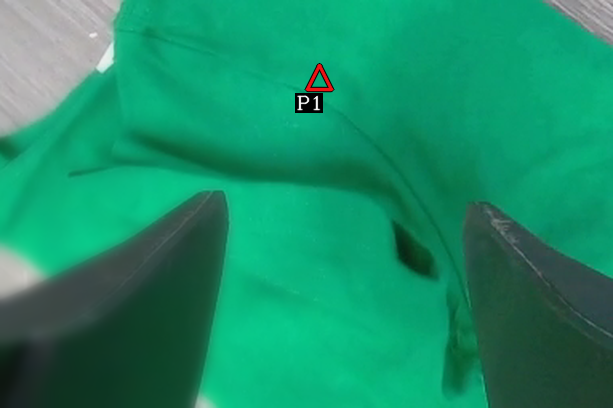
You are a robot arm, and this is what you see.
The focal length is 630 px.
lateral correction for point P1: left
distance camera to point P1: 248 millimetres
